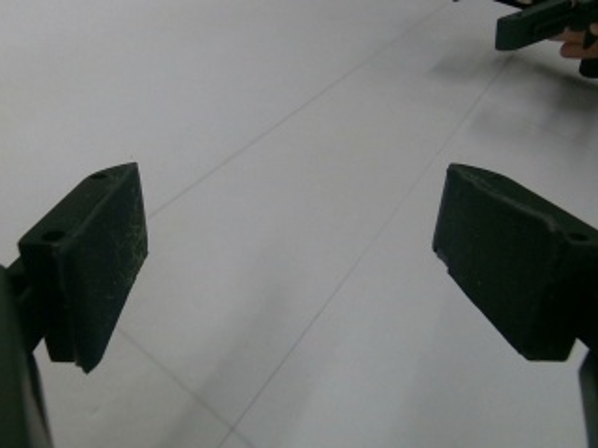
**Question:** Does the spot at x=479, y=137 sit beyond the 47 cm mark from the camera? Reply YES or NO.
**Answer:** NO

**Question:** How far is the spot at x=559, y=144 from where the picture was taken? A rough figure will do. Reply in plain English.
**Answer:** Roughly 31 cm from the viewpoint.

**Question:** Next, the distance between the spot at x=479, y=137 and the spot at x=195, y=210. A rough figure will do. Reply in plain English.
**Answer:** It's about 21 cm.

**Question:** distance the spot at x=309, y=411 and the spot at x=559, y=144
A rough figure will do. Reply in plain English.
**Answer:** Around 28 cm.

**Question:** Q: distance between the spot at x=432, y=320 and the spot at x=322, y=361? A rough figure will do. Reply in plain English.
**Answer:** About 6 cm, straight-line.

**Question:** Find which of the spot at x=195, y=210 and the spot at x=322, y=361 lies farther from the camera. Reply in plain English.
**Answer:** The more distant is the spot at x=195, y=210.

